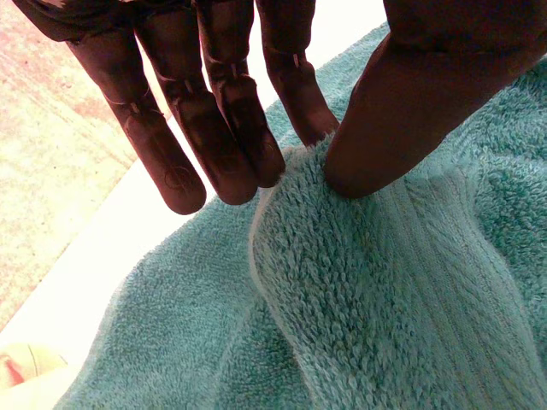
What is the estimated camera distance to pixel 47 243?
50.8 cm

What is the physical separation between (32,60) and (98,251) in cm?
30.6

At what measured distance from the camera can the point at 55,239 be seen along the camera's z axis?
51.5cm

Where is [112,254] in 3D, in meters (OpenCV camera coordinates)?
(-0.188, 0.054, 0.388)

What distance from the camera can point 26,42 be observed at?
1.568 ft

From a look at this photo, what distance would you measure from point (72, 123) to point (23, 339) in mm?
316

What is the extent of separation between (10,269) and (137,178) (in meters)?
0.219

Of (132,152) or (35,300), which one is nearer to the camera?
(35,300)

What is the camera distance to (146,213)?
0.398 m

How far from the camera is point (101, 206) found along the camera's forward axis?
1.811 ft

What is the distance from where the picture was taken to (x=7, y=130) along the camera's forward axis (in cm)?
46.9

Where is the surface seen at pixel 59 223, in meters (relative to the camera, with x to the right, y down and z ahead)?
(-0.334, 0.024, 0.517)

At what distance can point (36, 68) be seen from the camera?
487 mm

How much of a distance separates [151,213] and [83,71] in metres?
0.307

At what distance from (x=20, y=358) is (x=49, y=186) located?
28.5cm

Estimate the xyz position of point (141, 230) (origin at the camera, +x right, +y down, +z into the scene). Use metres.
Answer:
(-0.150, 0.025, 0.378)

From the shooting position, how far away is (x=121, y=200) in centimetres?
49.9

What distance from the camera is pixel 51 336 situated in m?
0.354

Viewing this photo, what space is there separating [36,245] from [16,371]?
255 mm
